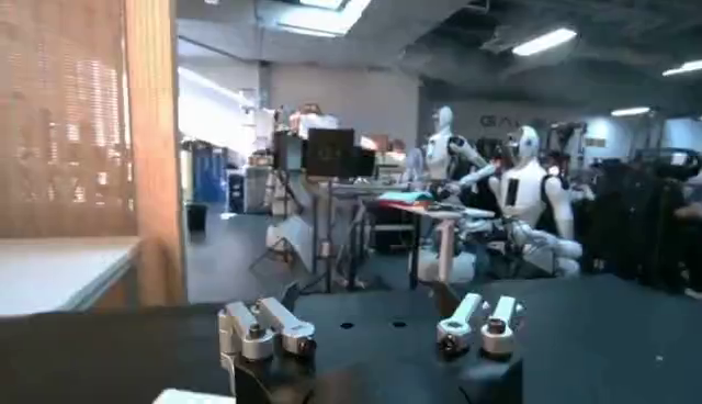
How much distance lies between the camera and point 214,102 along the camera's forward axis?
7227 millimetres

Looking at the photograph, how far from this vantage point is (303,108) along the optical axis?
7.407 m

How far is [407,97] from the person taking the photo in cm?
766.4

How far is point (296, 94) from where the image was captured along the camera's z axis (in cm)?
735.3

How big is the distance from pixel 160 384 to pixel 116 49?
1.235 metres

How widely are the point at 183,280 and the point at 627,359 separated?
1.013 m

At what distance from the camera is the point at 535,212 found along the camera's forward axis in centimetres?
208.9

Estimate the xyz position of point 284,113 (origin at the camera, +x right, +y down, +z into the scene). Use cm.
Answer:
(-128.0, -178.0, 727.3)

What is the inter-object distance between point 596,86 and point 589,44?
0.839 meters

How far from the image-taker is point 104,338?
498 mm

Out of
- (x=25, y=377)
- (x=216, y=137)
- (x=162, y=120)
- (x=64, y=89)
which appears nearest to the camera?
(x=25, y=377)

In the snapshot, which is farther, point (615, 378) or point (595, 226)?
point (595, 226)

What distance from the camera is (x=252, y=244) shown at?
14.460 feet

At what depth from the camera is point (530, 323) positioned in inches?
23.44

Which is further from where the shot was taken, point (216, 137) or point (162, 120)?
point (216, 137)

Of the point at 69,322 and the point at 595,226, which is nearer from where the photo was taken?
the point at 69,322

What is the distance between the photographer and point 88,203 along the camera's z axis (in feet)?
4.112

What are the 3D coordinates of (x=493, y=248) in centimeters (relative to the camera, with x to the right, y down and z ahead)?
(138.8, 44.4, 346.8)

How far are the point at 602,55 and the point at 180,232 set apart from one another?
29.185ft

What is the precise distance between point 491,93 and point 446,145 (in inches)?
205.68

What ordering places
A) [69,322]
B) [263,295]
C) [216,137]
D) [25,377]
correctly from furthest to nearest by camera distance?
[216,137] > [263,295] > [69,322] > [25,377]

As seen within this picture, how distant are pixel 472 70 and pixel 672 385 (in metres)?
7.842

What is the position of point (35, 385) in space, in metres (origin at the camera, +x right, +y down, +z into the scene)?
(-0.343, 0.201, 0.397)
